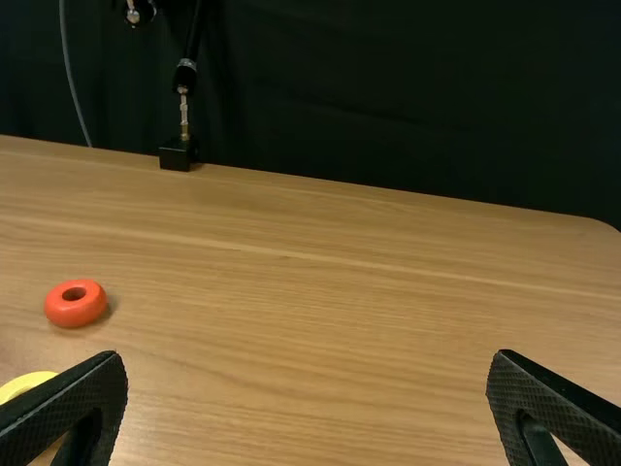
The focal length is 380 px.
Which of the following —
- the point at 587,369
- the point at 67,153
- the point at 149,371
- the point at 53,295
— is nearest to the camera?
the point at 149,371

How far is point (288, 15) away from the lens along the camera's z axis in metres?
0.60

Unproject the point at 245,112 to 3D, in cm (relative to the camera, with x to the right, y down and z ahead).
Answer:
(-10.6, -22.3, 68.3)

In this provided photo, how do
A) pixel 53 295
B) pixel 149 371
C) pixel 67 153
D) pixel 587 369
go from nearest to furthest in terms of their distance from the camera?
pixel 149 371
pixel 53 295
pixel 587 369
pixel 67 153

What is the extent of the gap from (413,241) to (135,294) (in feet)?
1.08

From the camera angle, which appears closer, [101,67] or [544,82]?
[544,82]

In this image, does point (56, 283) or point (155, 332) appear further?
point (56, 283)

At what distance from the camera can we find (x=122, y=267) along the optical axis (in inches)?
14.49

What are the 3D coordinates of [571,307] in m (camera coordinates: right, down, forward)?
(0.285, 0.078, 0.398)

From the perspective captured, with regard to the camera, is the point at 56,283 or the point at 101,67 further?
the point at 101,67

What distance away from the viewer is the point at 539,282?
0.43 metres

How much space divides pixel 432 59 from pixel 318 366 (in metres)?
0.53

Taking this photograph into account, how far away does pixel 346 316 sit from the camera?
34.5 centimetres

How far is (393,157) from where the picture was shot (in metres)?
0.69

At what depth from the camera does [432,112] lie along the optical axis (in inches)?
25.26

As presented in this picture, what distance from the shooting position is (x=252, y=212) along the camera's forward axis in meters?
0.49

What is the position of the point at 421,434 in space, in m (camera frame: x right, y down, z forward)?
(0.079, 0.135, 0.253)

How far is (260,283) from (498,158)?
1.701ft

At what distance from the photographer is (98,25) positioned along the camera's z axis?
0.62 m

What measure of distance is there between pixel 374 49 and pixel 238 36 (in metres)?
0.23

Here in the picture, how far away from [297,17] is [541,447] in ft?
2.15

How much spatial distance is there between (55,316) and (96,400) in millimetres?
250

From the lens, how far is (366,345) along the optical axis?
31.8 cm
